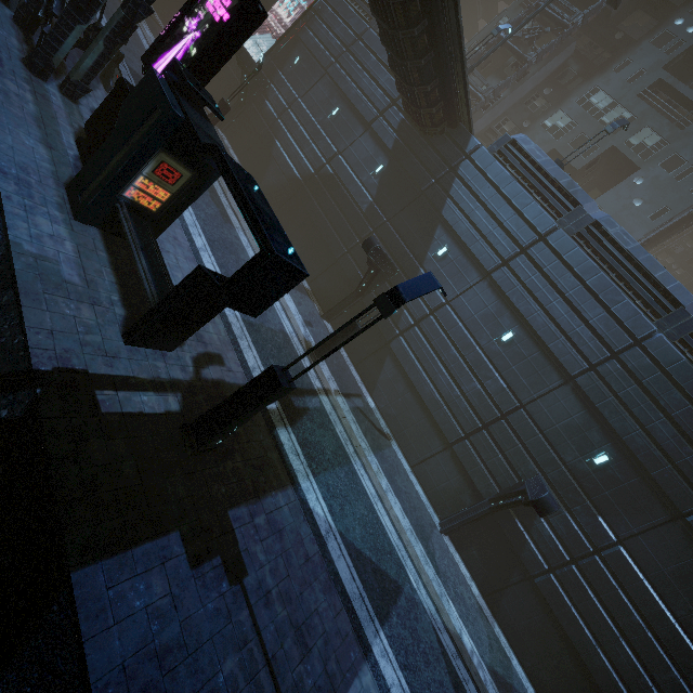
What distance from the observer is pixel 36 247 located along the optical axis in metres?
6.61

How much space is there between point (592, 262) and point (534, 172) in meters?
5.50

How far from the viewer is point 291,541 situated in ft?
25.1

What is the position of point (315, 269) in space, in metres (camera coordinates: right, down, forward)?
(-1.89, -4.73, 21.19)

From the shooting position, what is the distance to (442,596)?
39.6 ft

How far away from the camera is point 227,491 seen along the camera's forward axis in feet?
23.0

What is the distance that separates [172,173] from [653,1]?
42.5 metres

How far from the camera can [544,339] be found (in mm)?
15445

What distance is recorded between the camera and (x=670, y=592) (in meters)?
12.8

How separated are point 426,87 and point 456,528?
2004 centimetres

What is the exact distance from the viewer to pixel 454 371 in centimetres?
1680

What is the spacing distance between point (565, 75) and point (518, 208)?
24673mm

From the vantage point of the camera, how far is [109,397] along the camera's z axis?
606cm

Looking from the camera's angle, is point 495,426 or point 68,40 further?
point 495,426

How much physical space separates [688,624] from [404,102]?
84.4 feet

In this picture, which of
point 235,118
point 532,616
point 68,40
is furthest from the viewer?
point 235,118

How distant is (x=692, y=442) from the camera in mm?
13000

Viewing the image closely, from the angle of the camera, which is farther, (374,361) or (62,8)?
(374,361)

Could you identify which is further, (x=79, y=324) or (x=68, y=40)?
(x=68, y=40)

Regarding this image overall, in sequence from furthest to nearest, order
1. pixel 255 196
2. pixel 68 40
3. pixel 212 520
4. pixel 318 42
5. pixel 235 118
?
1. pixel 235 118
2. pixel 318 42
3. pixel 68 40
4. pixel 255 196
5. pixel 212 520

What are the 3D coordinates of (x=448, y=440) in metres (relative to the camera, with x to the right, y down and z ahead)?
(4.86, 4.45, 16.45)

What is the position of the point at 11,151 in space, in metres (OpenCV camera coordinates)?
(-7.25, -4.23, 7.50)

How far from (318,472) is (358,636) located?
3831 mm
